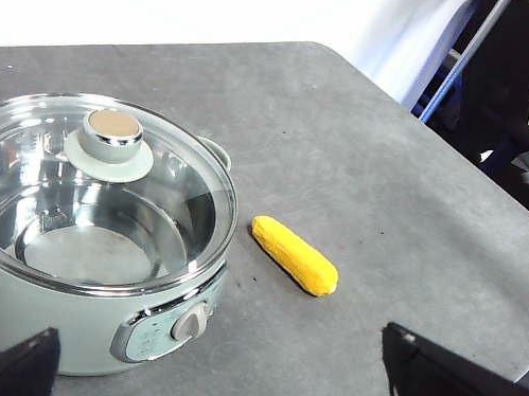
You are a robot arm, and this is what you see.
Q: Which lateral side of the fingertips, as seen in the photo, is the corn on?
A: right
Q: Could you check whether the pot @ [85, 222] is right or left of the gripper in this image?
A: left
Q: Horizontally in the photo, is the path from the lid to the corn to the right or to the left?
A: right
